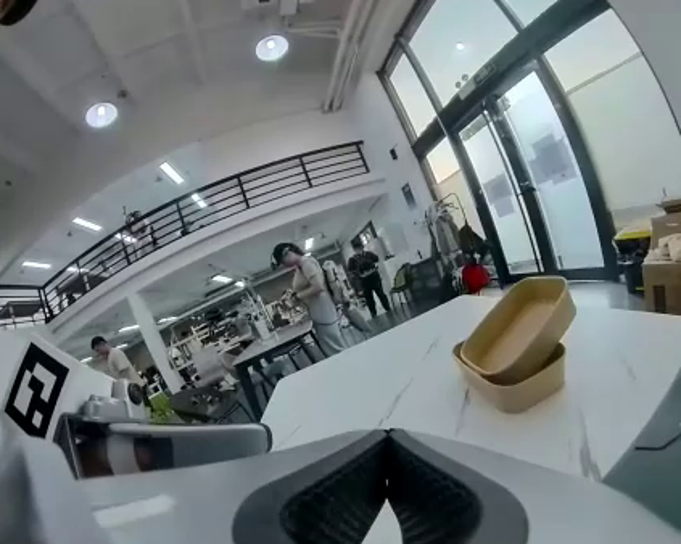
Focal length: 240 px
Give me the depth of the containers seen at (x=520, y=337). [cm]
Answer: 28 centimeters.
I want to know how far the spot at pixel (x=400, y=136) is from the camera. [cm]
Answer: 435 centimeters.
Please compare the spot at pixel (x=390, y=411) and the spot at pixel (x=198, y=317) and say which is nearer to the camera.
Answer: The spot at pixel (x=390, y=411).
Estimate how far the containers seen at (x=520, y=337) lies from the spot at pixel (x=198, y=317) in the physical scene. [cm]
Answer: 591 centimeters.
